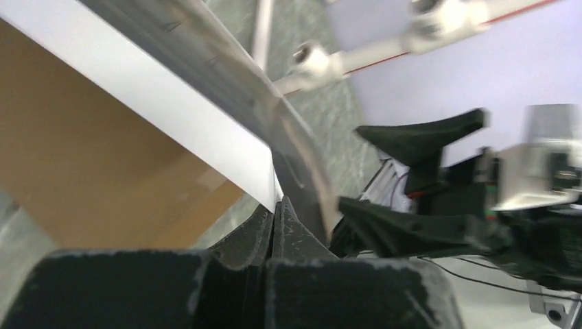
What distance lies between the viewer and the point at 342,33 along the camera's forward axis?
0.748 m

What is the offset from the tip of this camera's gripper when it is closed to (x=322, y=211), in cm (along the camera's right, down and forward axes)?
(3.2, 1.9, 9.1)

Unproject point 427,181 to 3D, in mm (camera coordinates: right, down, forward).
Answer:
(135, 15, 291)

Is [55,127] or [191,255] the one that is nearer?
[191,255]

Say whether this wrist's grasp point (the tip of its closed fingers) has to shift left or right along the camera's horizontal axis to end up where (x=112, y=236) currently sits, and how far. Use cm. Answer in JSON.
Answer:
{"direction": "left", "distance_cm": 18.6}

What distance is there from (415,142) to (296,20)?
1.438 feet

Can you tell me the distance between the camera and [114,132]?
1.090ft

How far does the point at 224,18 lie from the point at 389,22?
40.0 centimetres

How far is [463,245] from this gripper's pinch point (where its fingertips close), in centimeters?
14.6

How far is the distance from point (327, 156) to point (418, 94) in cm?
28.9

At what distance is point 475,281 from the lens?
64.1cm

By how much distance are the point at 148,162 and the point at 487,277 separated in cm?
70.3

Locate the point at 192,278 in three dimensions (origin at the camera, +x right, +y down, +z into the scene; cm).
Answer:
(-1.1, 1.2, 3.3)

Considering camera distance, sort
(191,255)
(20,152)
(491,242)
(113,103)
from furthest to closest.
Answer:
(113,103) > (20,152) > (491,242) > (191,255)

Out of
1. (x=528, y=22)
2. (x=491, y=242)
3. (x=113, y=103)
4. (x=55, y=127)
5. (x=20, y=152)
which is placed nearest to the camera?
(x=491, y=242)

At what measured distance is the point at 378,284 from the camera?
32 millimetres

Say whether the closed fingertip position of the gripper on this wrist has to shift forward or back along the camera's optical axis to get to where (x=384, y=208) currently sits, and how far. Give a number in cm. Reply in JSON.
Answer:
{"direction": "forward", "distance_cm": 10.1}

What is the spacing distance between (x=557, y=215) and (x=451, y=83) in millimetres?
504

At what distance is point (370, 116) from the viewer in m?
0.802

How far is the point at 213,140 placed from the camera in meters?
0.128

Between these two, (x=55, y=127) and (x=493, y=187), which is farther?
(x=55, y=127)

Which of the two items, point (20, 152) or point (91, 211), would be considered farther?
point (91, 211)

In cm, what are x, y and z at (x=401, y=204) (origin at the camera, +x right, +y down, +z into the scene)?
(31.8, 10.9, 84.6)

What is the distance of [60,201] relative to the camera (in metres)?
0.288

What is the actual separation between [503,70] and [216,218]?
0.628 m

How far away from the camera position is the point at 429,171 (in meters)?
0.297

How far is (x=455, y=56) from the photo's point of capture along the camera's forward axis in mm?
633
